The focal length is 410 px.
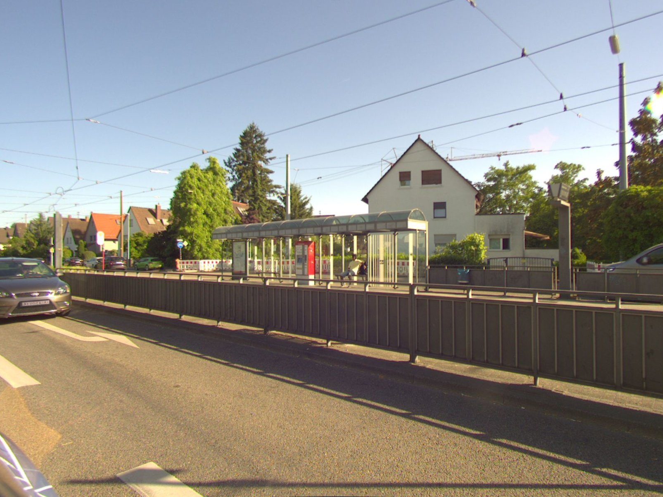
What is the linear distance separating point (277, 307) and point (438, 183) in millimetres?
31289

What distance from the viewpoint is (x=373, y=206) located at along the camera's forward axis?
3726cm

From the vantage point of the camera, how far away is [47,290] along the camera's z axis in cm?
1024

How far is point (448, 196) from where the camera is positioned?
1390 inches

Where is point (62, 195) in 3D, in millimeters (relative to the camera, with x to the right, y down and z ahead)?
(-16587, -3191, 25738)

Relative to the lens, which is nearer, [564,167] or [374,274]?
[374,274]

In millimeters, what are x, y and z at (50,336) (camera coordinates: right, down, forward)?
(-5170, 1579, 7699)

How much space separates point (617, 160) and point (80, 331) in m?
27.0

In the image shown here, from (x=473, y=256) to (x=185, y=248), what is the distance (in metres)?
31.0

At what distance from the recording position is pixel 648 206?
60.0 feet

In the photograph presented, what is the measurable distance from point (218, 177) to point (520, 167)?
38.8 meters

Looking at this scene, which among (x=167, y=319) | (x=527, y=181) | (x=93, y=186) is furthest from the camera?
(x=527, y=181)

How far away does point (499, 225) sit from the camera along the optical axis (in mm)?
33980

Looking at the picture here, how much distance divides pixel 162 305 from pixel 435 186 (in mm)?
30090

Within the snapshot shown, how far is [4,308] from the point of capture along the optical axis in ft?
31.2

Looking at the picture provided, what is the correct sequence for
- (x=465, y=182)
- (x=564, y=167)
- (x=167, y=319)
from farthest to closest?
(x=564, y=167) > (x=465, y=182) > (x=167, y=319)

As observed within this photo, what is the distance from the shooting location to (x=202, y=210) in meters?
45.5

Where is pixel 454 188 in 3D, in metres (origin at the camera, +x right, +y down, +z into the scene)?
(10.52, -5.03, 35.20)

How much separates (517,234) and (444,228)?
5.85 m

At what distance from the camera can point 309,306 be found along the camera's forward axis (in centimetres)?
627

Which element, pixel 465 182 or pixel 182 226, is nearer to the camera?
pixel 465 182

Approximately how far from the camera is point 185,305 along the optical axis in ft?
28.6

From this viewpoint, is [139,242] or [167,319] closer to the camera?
[167,319]
